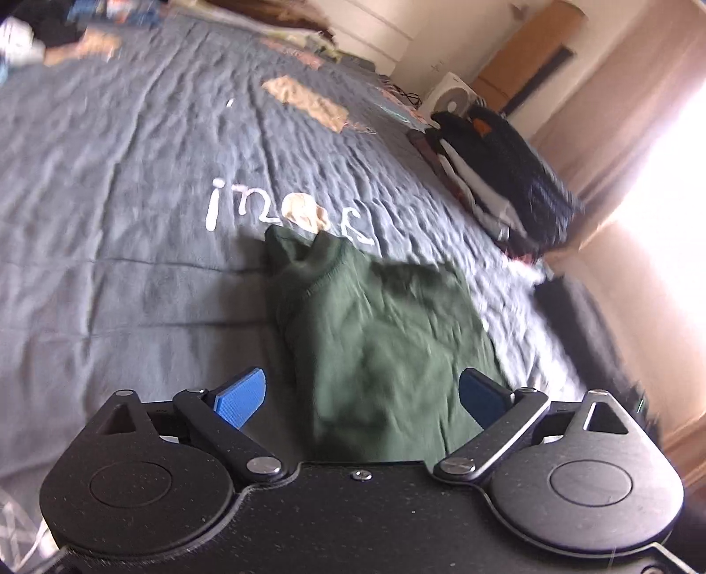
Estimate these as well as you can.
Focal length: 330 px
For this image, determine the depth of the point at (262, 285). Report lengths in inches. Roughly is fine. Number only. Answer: 10
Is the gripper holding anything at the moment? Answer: No, its jaws are open and nothing appears to be gripped between them.
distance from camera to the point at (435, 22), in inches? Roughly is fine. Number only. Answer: 53
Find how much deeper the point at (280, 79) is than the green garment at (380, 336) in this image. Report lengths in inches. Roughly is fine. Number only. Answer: 15
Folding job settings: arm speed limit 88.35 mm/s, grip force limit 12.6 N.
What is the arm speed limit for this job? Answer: 88.35 mm/s
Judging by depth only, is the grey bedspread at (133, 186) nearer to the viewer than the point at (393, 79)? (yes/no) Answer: yes
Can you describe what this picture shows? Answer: A black gripper with blue pads faces a dark green garment lying on a grey bedspread, with piles of folded clothes farther back and a bright curtained window on the right.
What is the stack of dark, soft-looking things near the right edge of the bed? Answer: It looks like a pile of folded clothes.
